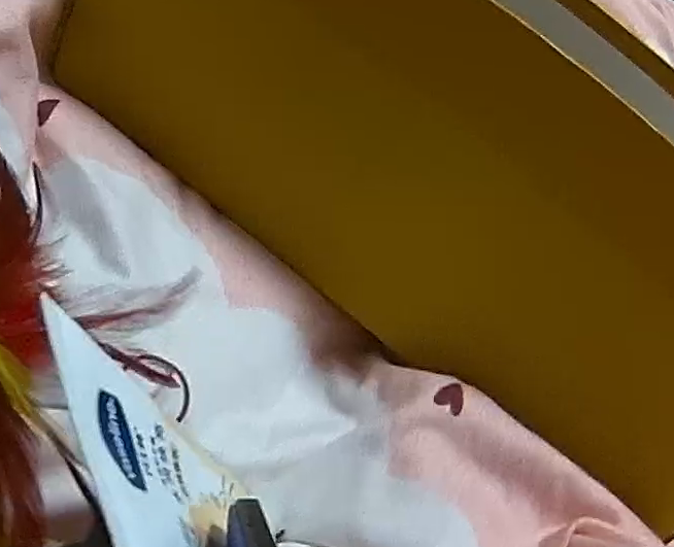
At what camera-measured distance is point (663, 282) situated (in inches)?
8.60

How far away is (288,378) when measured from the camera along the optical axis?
0.826 feet

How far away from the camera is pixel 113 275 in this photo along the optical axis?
23.1cm

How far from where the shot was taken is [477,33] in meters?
0.21

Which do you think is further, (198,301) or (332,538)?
(198,301)

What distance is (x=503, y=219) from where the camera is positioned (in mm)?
232

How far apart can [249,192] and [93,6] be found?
0.09 m

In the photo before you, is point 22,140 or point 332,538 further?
point 22,140

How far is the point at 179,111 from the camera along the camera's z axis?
0.856 feet

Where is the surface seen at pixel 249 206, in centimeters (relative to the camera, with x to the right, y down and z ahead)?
(-3.0, -2.3, 26.5)

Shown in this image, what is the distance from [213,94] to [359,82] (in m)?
0.05

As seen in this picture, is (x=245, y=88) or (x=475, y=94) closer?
(x=475, y=94)

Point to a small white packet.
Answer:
(155, 464)

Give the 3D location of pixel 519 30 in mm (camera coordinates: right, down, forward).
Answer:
(54, -69, 209)

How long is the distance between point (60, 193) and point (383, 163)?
0.346 feet

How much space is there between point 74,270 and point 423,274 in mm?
110

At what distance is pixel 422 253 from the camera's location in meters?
0.25

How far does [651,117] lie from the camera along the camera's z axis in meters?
0.39
